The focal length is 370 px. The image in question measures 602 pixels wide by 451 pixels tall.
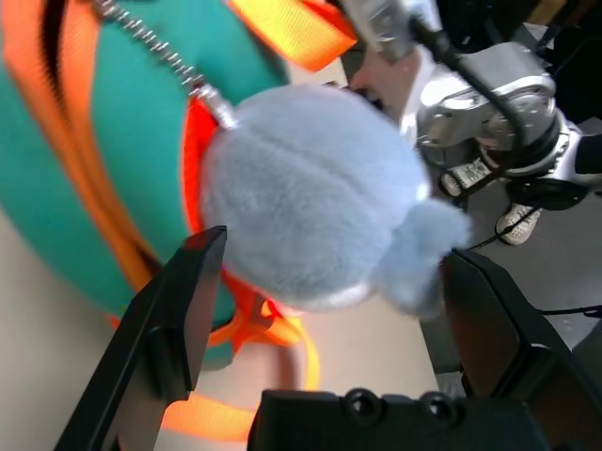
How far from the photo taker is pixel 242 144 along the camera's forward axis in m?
0.12

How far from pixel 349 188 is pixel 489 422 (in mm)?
67

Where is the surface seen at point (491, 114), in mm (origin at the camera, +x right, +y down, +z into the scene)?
(127, -76, 247)

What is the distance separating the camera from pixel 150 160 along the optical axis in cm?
11.8

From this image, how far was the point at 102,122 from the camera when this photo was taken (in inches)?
4.35

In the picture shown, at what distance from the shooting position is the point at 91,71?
0.10 m

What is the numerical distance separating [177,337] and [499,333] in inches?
2.83

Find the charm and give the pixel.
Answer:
(310, 216)

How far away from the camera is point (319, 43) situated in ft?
0.47

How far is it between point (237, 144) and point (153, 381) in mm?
78

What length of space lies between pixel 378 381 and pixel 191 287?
27.4 cm

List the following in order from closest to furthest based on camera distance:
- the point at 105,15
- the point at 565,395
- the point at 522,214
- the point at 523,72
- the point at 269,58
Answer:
the point at 565,395, the point at 105,15, the point at 269,58, the point at 523,72, the point at 522,214

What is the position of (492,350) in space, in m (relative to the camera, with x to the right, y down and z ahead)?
(0.045, 0.029, 0.087)

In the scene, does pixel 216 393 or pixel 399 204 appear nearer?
pixel 399 204

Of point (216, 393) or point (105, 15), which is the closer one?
point (105, 15)

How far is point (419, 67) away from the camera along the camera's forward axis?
0.582 ft

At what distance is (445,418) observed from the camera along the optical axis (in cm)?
6.1

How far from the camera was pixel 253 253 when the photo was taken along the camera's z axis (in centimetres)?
12.6
